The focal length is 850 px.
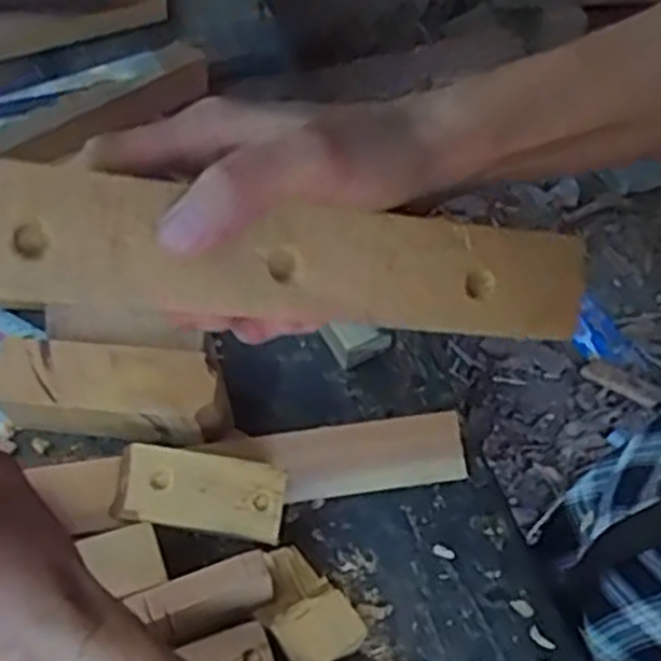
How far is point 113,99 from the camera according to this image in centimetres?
72.8

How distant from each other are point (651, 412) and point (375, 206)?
1.221m

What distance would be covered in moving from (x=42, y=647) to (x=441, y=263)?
200mm

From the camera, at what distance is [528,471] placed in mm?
1316

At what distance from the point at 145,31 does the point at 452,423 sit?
19.24 inches

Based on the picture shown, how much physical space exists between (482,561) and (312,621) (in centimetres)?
14.2

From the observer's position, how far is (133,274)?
271mm

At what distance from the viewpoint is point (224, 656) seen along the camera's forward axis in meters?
0.482

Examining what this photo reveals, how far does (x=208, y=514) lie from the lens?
52.9 cm

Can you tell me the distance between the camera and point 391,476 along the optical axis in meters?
0.605

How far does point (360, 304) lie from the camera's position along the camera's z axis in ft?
1.047

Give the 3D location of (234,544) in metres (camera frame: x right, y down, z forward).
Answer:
(-0.065, 0.144, 0.554)

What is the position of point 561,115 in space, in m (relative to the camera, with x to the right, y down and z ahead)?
(0.085, -0.080, 0.341)

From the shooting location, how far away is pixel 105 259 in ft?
0.870

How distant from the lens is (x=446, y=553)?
58.8 cm

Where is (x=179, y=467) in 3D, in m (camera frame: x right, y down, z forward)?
(-0.098, 0.088, 0.527)

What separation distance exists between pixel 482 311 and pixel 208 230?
0.130 metres

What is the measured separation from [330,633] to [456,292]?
26.1 cm
